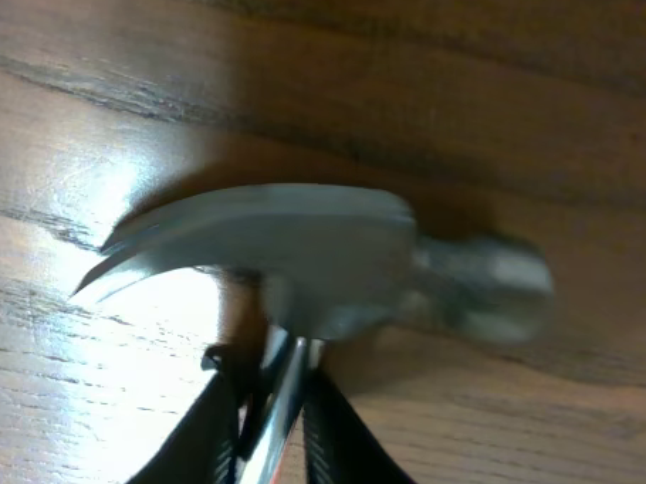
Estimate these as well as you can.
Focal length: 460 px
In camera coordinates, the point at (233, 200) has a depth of seven centimetres.
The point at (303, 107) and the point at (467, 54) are two centimetres apart.
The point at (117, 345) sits nine centimetres from the camera.
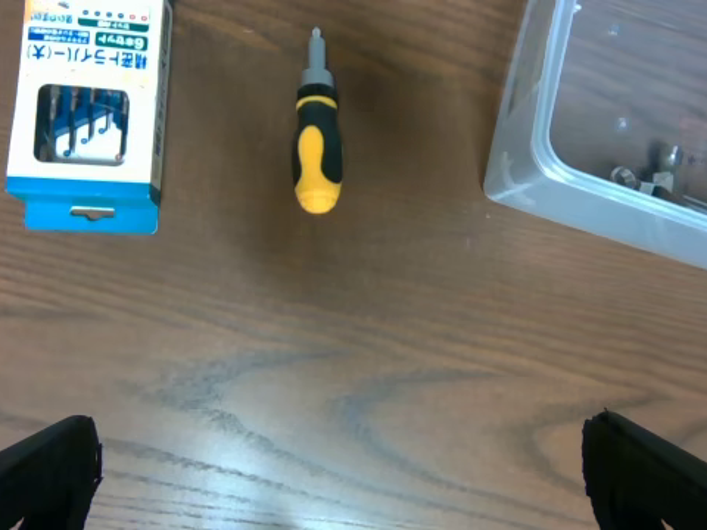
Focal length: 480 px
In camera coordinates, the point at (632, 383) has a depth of thirty-one centimetres.
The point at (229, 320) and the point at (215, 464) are eight centimetres apart.
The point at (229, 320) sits twenty-nine centimetres from the camera.
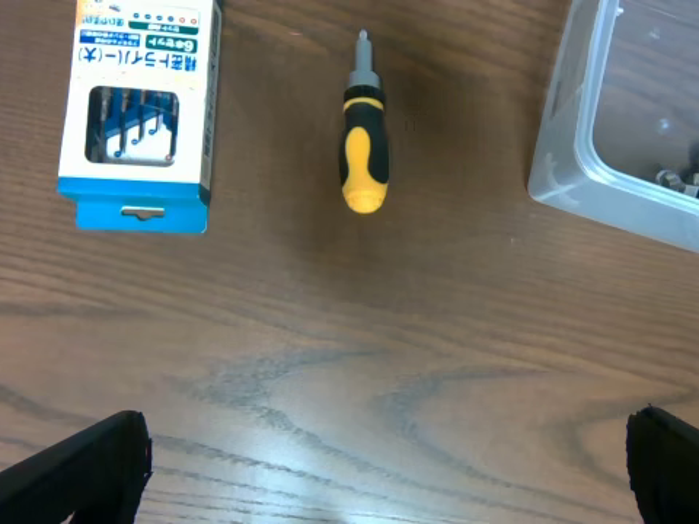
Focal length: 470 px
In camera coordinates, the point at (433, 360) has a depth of twenty-nine centimetres.
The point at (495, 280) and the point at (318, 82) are seventeen centimetres apart.
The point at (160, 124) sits twenty-eight centimetres from the camera.
